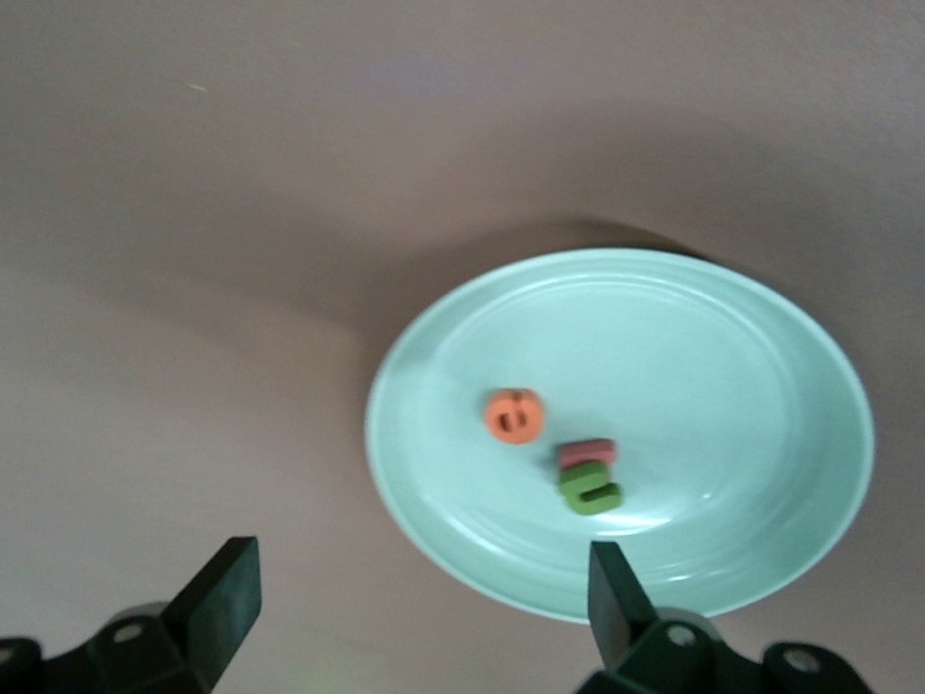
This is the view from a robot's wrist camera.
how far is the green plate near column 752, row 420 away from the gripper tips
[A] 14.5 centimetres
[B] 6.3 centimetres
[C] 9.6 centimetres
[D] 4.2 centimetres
[A]
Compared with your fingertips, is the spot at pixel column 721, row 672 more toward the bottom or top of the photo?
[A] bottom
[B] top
[A]
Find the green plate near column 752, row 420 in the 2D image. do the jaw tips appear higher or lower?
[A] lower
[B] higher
[A]
